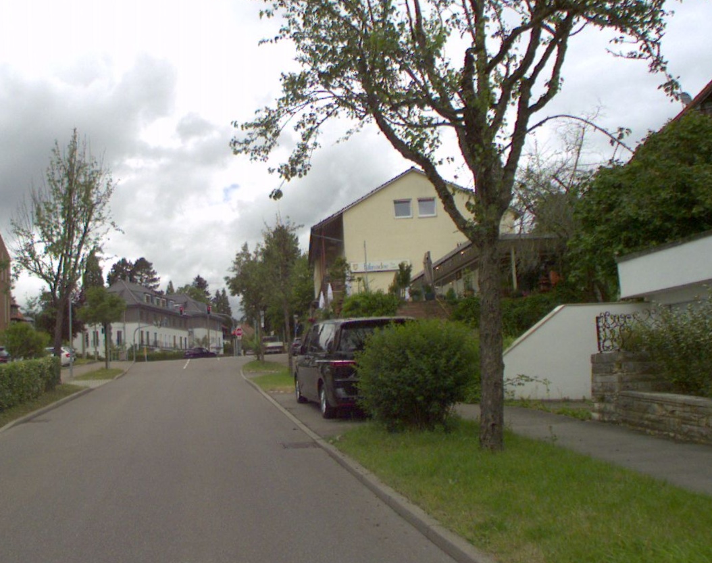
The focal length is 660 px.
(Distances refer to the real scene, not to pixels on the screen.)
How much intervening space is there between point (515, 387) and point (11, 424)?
423 inches

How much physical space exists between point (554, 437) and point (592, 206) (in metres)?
12.5

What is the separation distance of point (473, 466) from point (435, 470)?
0.38m

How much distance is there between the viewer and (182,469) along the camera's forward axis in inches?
296

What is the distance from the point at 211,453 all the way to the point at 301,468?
1.56 meters

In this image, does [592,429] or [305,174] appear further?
[592,429]

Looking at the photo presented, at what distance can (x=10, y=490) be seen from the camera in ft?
20.8

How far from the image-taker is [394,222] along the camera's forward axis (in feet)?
138

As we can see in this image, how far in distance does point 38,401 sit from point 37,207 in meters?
8.12

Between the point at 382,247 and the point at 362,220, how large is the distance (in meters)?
2.05

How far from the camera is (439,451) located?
7298mm

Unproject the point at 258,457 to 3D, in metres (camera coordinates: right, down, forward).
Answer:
(-1.31, 2.28, 8.41)

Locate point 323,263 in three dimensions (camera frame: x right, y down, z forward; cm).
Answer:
(-305, -130, 5196)

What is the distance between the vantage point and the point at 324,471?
25.2 feet

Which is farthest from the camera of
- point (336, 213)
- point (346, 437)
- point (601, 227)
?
point (336, 213)

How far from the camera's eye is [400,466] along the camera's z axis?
7.04 metres

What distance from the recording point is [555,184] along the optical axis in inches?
1039

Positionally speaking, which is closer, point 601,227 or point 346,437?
point 346,437

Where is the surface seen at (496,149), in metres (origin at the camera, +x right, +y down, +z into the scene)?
(1.32, -1.32, 7.50)

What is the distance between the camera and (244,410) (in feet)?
46.8

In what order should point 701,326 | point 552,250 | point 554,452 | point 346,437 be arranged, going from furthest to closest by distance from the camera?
point 552,250 > point 701,326 > point 346,437 > point 554,452

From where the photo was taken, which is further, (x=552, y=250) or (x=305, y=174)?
(x=552, y=250)

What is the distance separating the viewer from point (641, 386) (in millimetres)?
11279
